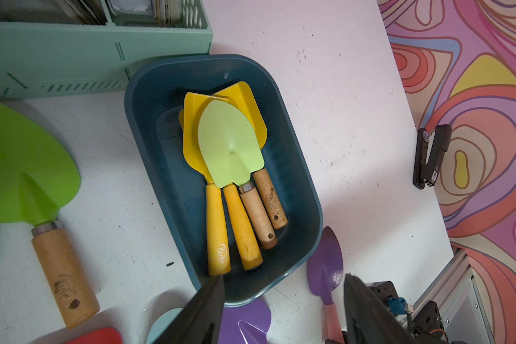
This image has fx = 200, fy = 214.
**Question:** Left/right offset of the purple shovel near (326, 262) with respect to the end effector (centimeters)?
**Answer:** 7.2 to the right

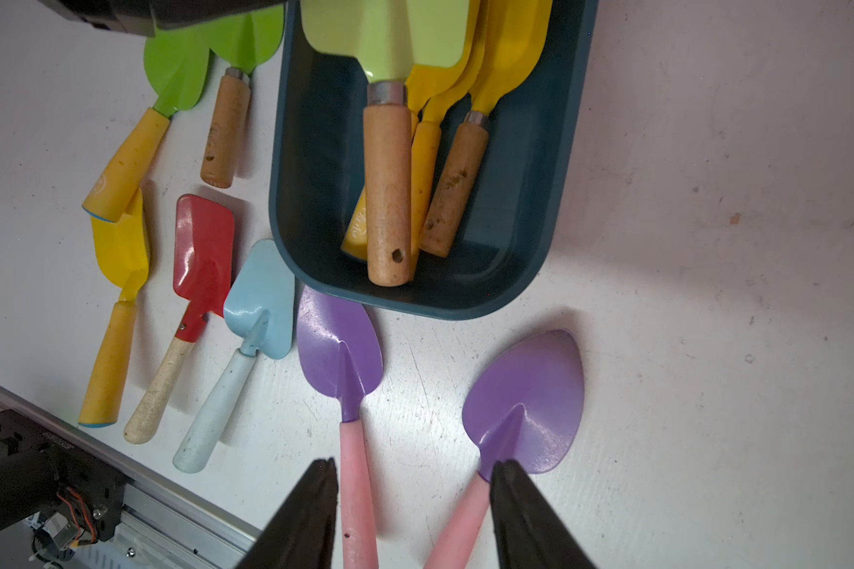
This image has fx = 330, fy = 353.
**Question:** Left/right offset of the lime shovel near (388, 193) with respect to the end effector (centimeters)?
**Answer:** 2.0 to the left

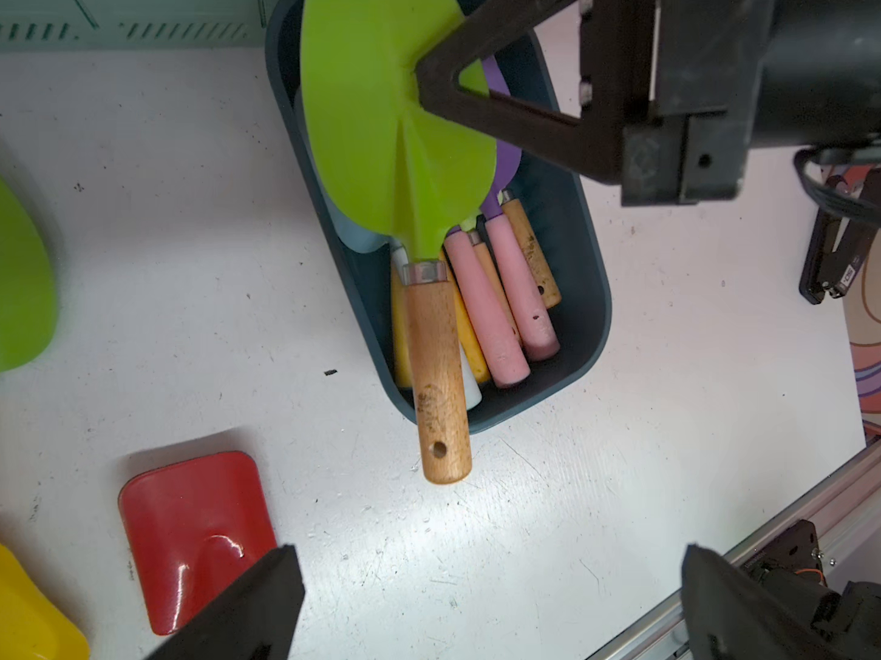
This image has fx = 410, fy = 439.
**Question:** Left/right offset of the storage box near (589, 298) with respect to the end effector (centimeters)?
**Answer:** 7.2 to the right

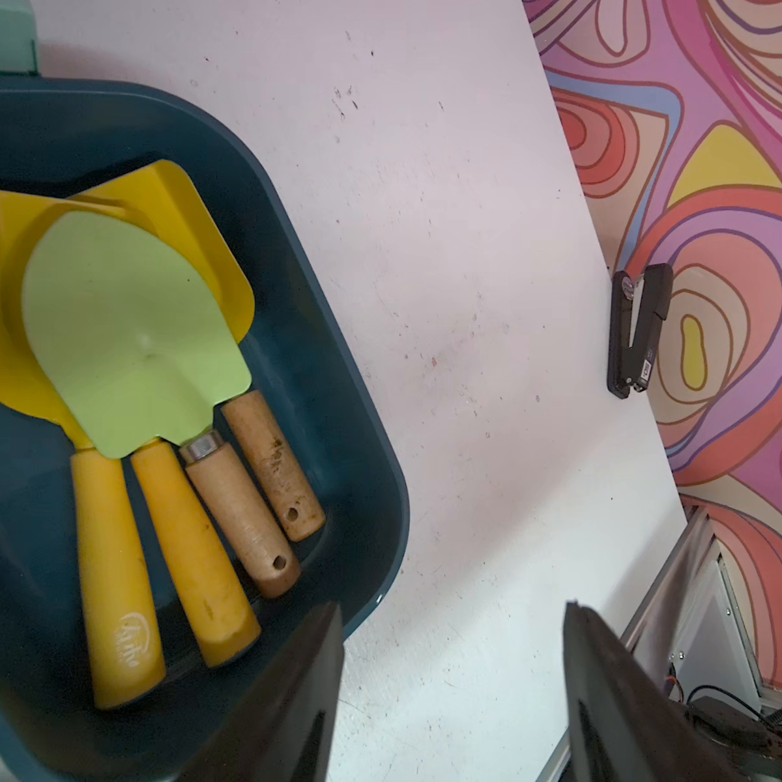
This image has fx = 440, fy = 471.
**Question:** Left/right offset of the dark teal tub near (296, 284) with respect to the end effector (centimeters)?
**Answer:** 7.8 to the left

